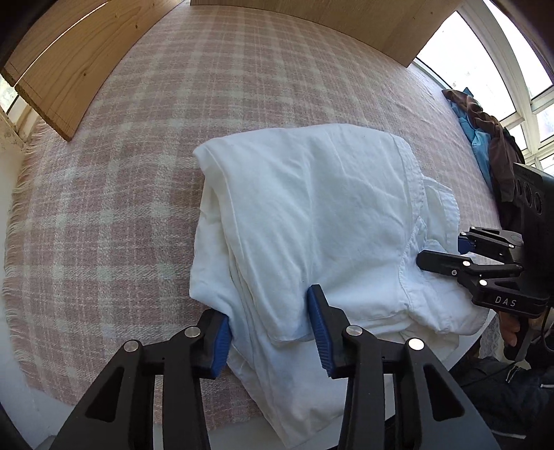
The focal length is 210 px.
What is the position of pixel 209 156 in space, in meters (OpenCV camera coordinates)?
(-0.034, -0.041, 0.105)

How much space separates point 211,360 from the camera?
65mm

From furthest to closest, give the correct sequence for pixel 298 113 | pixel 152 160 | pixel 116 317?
pixel 298 113 → pixel 152 160 → pixel 116 317

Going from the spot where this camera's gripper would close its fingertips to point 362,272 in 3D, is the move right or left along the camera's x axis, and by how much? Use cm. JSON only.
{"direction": "right", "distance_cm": 5.6}

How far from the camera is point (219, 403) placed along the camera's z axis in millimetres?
101

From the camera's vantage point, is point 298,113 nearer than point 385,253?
No

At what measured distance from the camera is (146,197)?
0.12 m

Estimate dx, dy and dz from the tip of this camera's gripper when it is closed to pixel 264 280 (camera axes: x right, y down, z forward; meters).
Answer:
(-0.004, -0.013, -0.034)

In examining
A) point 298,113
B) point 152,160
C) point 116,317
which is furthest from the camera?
point 298,113

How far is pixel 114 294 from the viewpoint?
0.325 feet

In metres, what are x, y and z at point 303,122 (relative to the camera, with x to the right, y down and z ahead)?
(0.026, -0.095, 0.164)

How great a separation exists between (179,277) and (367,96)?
0.907ft

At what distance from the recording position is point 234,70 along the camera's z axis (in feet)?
0.52

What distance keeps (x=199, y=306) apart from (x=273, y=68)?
0.23 m

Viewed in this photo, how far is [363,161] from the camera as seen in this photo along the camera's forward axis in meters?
0.13

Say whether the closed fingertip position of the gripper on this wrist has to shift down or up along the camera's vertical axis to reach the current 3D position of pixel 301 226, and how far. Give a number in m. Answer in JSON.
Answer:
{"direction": "up", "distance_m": 0.038}

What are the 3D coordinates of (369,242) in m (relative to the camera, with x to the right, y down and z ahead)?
(0.062, 0.006, 0.126)

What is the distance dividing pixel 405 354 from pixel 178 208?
140mm

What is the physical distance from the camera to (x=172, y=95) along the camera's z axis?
137 millimetres

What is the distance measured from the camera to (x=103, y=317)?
93 mm

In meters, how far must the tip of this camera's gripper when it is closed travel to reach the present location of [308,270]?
0.03

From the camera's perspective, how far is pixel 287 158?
11.4 centimetres

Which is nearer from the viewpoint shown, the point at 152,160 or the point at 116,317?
the point at 116,317

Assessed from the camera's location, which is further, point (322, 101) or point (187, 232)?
point (322, 101)

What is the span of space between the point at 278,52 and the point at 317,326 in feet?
0.90

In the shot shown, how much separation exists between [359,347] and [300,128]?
12.5 cm

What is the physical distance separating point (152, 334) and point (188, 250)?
0.191ft
